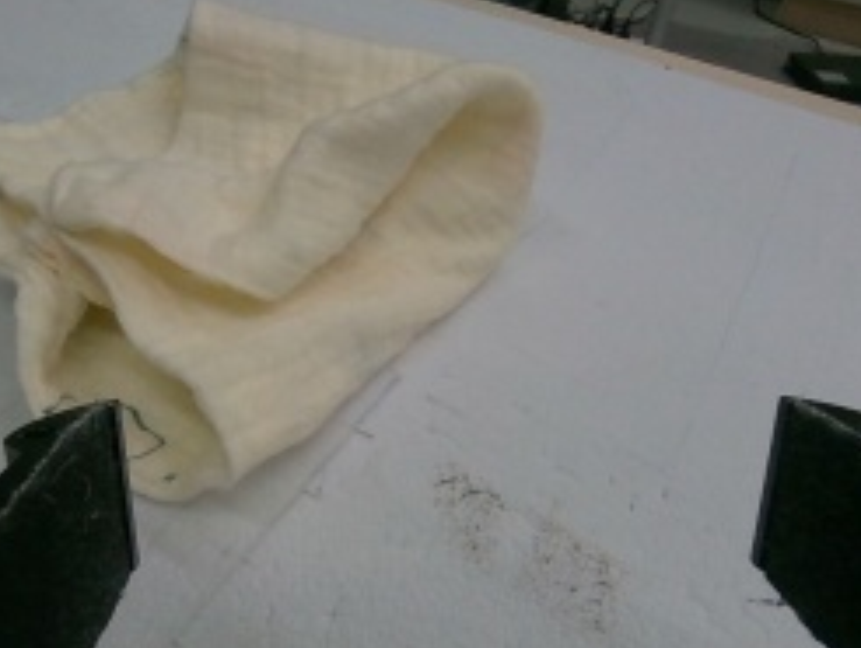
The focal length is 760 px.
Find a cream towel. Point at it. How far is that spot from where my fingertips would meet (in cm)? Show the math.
Where the fingertips would meet: pixel (423, 453), depth ≈ 11.2 cm
Cream towel: pixel (211, 313), depth ≈ 20.0 cm
Ahead = object depth - fingertip depth = 20.0 - 11.2 = 8.8 cm
Right of the fingertips ≈ -4.9 cm
Down from the fingertips ≈ -3.1 cm
Straight-line distance = √(ahead² + right² + down²) = √(8.8² + (-4.9)² + (-3.1)²) = 10.5 cm
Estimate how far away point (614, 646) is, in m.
0.165
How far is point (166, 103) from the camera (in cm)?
25.0
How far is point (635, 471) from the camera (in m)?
0.198
